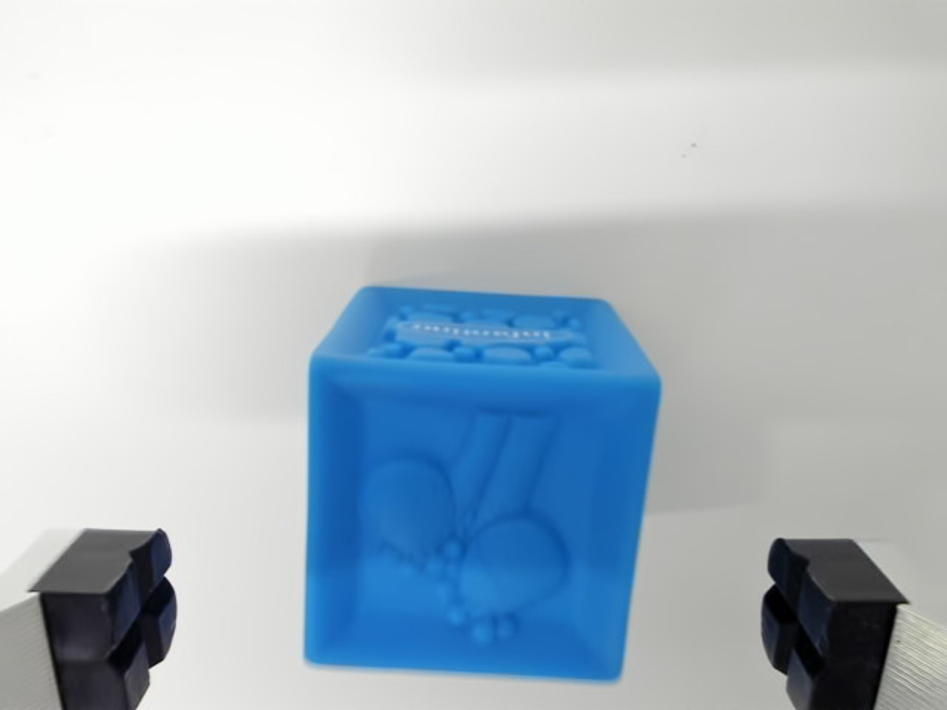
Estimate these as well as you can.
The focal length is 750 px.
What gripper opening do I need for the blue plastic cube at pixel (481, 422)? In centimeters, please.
5.3 centimeters.
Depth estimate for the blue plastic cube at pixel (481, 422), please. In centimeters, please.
11.7 centimeters.
